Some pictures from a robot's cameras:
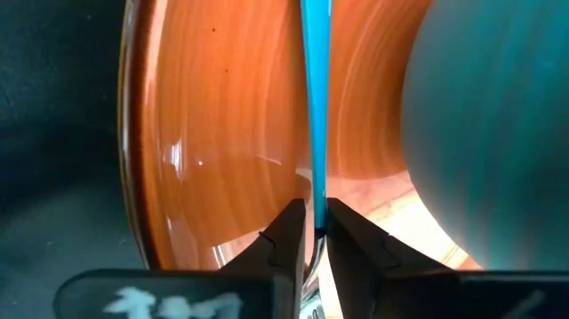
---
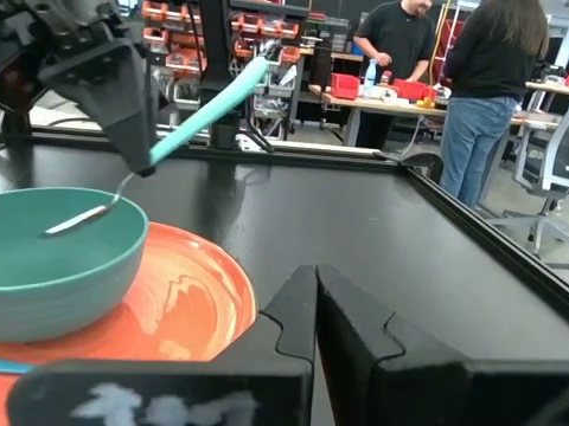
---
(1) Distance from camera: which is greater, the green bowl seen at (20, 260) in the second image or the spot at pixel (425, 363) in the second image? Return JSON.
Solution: {"value": "green bowl seen at (20, 260) in the second image"}
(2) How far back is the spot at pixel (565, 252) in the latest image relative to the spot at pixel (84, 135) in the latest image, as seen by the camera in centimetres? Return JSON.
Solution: {"value_cm": 156.4}
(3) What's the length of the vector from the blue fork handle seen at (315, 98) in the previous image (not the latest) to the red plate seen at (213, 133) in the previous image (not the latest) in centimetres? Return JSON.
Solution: {"value_cm": 3.3}
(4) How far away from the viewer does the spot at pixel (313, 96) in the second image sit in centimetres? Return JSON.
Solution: {"value_cm": 253.0}
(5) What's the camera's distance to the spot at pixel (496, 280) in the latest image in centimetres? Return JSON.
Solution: {"value_cm": 44.1}
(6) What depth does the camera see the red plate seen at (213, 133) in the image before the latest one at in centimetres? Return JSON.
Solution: {"value_cm": 8.0}
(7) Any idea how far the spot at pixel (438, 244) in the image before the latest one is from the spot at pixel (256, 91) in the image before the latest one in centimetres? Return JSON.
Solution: {"value_cm": 15.7}
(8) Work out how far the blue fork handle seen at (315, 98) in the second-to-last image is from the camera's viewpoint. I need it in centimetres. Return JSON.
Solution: {"value_cm": 8.9}
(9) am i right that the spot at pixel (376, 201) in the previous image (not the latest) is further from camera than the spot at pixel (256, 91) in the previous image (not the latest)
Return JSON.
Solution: {"value": true}
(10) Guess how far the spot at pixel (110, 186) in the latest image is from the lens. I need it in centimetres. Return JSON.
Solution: {"value_cm": 51.8}
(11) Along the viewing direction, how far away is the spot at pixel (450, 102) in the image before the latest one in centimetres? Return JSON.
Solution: {"value_cm": 8.5}
